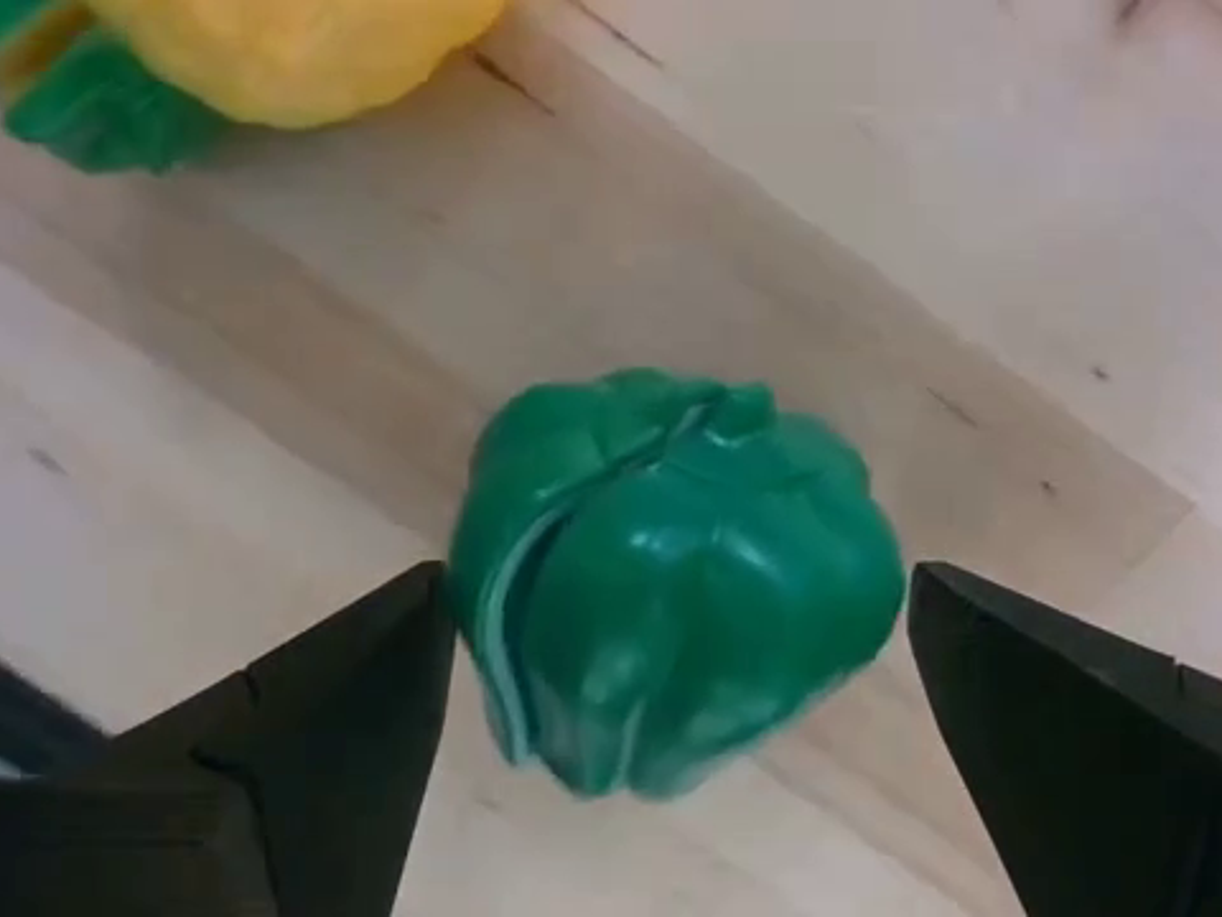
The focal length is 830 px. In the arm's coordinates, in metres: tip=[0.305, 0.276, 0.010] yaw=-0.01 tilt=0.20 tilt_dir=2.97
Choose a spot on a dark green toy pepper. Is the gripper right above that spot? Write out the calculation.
Dark green toy pepper: at (673, 594)
Where the gripper would land: (705, 598)
Error right in the image ~ -0.001 m
Error up in the image ~ 0.011 m
Image right, in the arm's axes = (cos(yaw), sin(yaw)) = (cos(-0.01), sin(-0.01)) = (1.000, -0.010)
Image up, in the arm's axes = (-sin(yaw), cos(yaw)) = (0.010, 1.000)
Move = error right * image right + error up * image up = -0.001 * (1.000, -0.010) + 0.011 * (0.010, 1.000) = (-0.001, 0.011) m
Goal = tip + move = (0.305, 0.276) + (-0.001, 0.011) = (0.304, 0.287) m
Length of the move = sqrt((-0.001)**2 + 0.011**2) = 0.011 m
Lined up (within 0.02 m)? 0.011 < 0.02, so yes
